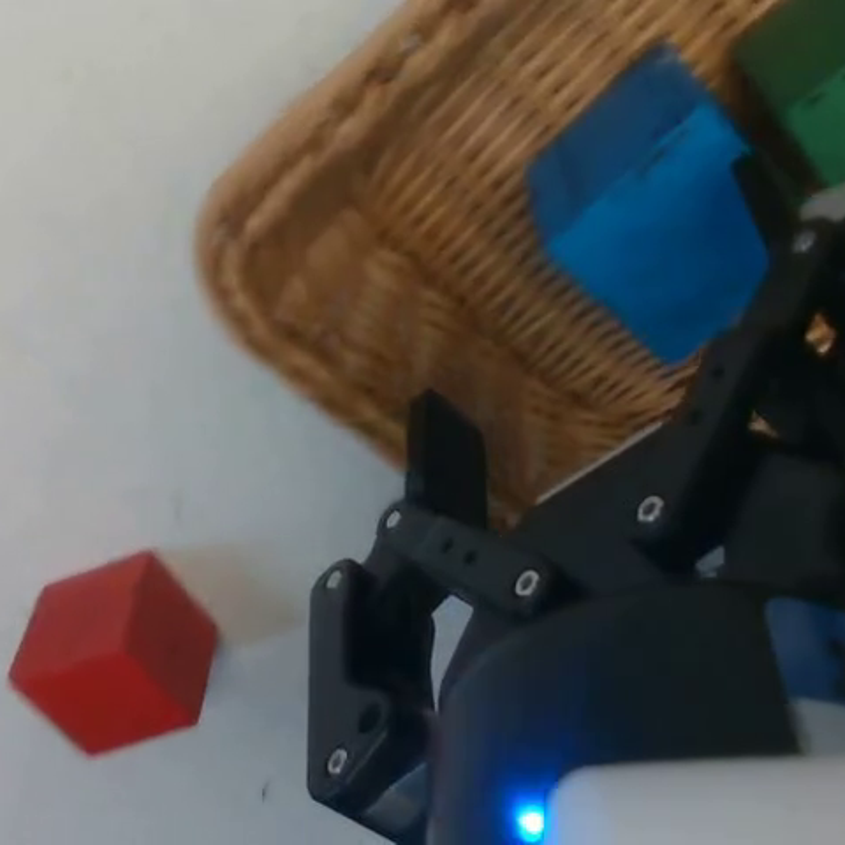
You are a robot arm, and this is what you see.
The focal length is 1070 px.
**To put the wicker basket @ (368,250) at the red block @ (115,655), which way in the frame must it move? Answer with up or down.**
down

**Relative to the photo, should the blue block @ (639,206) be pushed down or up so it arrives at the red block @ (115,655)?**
down

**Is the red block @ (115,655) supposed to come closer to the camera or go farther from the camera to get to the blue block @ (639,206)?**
closer

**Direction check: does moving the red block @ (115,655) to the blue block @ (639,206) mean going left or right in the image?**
right

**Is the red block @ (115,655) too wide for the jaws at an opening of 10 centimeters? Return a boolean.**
false

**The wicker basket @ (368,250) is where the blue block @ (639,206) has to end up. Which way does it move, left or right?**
left

